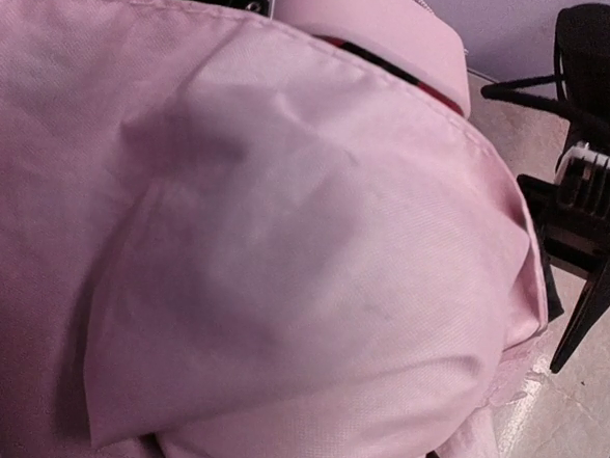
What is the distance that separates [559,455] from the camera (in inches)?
10.16

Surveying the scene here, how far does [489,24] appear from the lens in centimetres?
52.6

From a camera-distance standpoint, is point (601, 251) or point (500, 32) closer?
point (601, 251)

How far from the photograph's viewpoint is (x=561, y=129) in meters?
0.479

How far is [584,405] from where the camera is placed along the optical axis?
10.99 inches

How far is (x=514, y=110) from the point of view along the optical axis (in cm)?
50.3

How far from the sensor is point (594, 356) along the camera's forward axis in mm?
304

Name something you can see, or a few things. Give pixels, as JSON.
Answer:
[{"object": "pink fabric", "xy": [248, 243]}]

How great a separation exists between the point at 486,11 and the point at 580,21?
46.8 cm

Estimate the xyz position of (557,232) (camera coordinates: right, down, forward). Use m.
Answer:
(0.141, 0.001, 0.172)

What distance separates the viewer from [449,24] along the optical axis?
574 millimetres

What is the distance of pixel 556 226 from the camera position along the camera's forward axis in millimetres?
169

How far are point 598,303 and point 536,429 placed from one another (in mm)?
212

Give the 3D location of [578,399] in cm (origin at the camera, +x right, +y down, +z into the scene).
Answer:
(29.2, 18.0, 28.4)

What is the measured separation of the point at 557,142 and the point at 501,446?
439 millimetres

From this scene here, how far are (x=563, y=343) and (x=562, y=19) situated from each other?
0.194 metres
